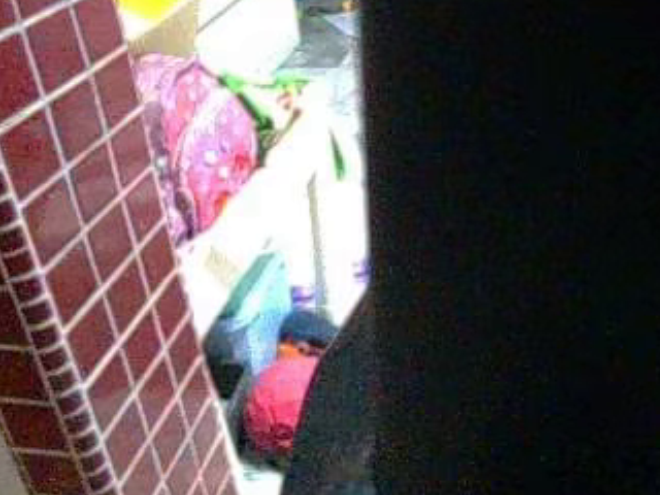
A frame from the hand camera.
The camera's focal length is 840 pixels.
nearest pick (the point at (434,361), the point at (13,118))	the point at (434,361)
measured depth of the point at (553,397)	64 mm
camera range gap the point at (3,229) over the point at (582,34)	494 mm
